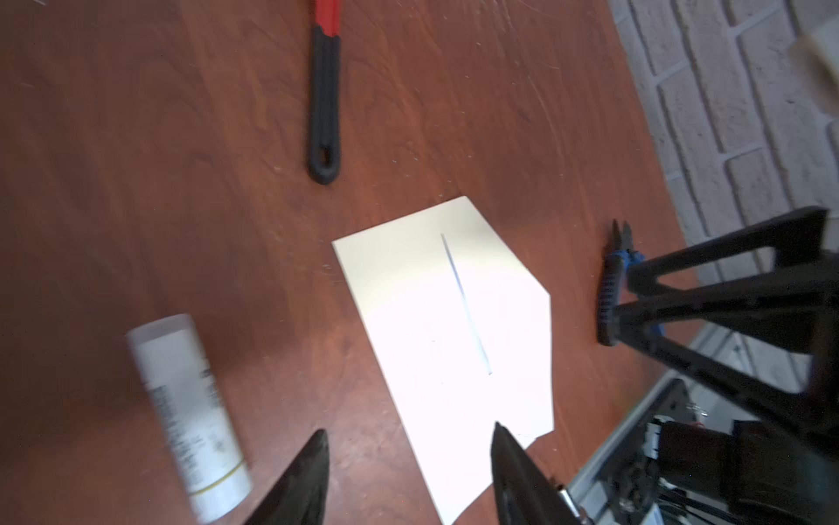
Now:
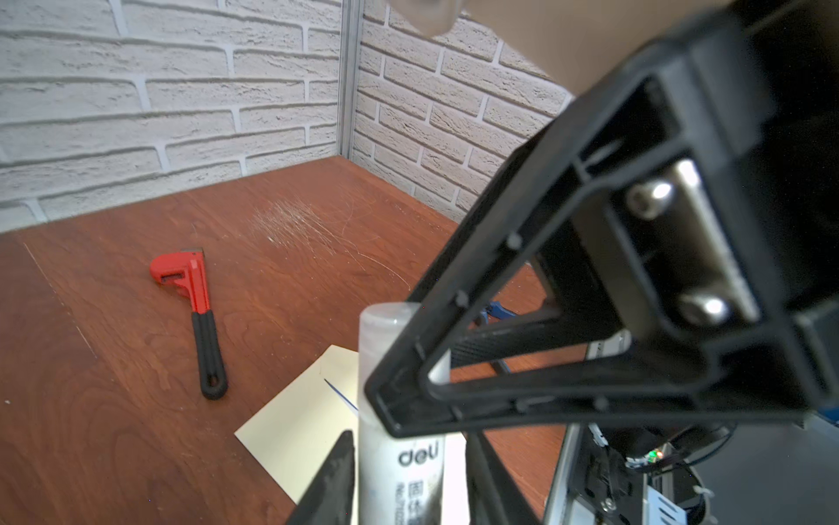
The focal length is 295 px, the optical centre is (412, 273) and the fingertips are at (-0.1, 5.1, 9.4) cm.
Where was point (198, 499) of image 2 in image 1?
[280, 297]
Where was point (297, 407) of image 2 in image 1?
[404, 251]
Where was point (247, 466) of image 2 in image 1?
[338, 289]
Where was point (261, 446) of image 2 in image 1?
[358, 275]
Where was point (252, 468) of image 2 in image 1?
[343, 294]
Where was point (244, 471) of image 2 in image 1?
[334, 293]
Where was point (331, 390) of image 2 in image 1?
[443, 251]
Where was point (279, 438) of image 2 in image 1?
[377, 277]
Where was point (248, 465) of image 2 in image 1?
[339, 288]
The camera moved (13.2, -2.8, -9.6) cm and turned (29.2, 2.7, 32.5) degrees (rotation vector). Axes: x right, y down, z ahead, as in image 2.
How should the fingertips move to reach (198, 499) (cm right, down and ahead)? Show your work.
Match in image 1: (280, 297)
Lens distortion: small
With the camera's turn undone = (280, 297) rotated by (-29.2, -2.7, -32.5) degrees = (318, 568)
Disparity in x = 318 - 198 = 120 px
Pixels from centre = 318 - 412 = -94 px
Depth = (focal length × move right - pixels from centre × move ahead) / disparity = (295 × 13.2 - (-94) × (-9.6)) / 120 = (3894 - 902.4) / 120 = 2991.6 / 120 = 24.9 cm
Right of the camera ≈ -18.1 cm
Down from the camera ≈ 17.8 cm
From the fingertips = (right, down, depth) - fingertips = (-18.1, 17.8, 24.9) - (-0.1, 5.1, 9.4) = (-18.0, 12.7, 15.5) cm
Between the fingers? no
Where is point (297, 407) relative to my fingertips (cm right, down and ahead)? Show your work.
Match in image 1: (404, 251)
Lens distortion: small
With the camera's turn undone = (404, 251) rotated by (-29.2, -2.7, -32.5) degrees = (423, 415)
Disparity in x = 423 - 297 = 126 px
Pixels from centre = 423 - 412 = 11 px
Depth = (focal length × move right - pixels from centre × move ahead) / disparity = (295 × 13.2 - 11 × (-9.6)) / 126 = (3894 - (-105.6)) / 126 = 3999.6 / 126 = 31.7 cm
Right of the camera ≈ -12.3 cm
Down from the camera ≈ 13.4 cm
From the fingertips = (right, down, depth) - fingertips = (-12.3, 13.4, 31.7) - (-0.1, 5.1, 9.4) = (-12.2, 8.3, 22.3) cm
Between the fingers? no
